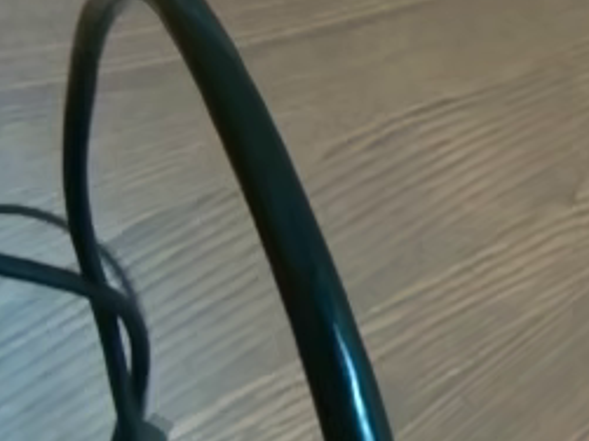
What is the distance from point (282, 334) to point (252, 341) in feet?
0.070

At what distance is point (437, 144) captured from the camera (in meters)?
0.609

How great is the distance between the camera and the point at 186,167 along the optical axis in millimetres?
517

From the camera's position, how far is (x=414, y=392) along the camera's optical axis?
20.64 inches

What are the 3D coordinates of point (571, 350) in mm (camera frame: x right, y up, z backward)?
(226, -106, -593)

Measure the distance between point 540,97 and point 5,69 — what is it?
0.434 metres

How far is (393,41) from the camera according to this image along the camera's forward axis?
0.627 meters

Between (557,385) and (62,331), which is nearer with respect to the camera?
(62,331)

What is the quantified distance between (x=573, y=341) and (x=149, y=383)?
34.2 centimetres

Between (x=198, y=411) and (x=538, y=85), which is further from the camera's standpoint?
(x=538, y=85)

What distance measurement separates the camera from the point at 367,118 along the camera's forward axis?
58.8 centimetres

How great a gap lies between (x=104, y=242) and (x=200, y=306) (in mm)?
68

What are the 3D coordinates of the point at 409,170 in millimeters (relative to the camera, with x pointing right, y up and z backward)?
(90, 39, -589)

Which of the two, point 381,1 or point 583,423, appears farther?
point 381,1

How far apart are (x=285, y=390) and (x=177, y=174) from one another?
0.155 metres

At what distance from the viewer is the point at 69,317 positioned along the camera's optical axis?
456 millimetres

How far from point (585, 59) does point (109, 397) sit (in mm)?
540

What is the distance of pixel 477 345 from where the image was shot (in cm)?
55.9

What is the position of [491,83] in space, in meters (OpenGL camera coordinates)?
(0.173, 0.120, -0.657)

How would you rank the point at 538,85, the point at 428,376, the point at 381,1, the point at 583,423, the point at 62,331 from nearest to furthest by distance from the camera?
the point at 62,331, the point at 428,376, the point at 583,423, the point at 381,1, the point at 538,85

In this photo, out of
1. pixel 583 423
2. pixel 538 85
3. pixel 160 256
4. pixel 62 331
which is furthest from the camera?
pixel 538 85

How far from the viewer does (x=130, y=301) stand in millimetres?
456

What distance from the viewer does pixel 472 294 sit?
22.57 inches
